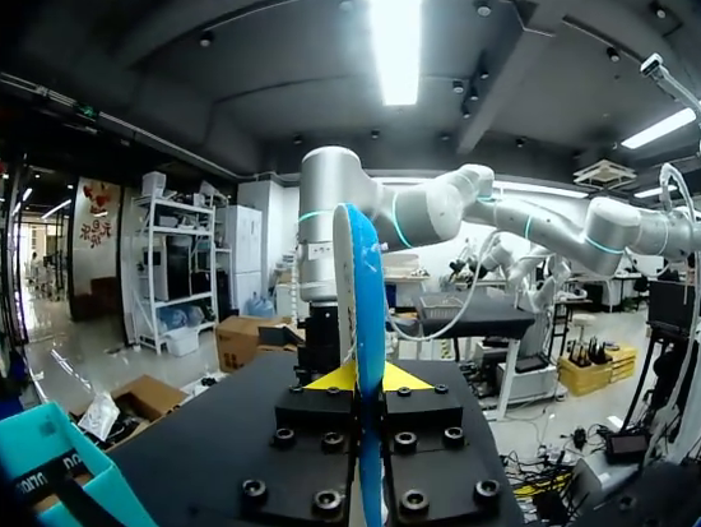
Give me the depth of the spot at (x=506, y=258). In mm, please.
1421 millimeters
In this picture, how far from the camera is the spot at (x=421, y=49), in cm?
220.4 centimeters
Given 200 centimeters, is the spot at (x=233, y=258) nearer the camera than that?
nope
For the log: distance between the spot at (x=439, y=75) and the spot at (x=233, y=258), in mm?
3986 millimeters
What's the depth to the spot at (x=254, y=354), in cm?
174.3 centimeters
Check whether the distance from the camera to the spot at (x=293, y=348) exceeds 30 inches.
yep
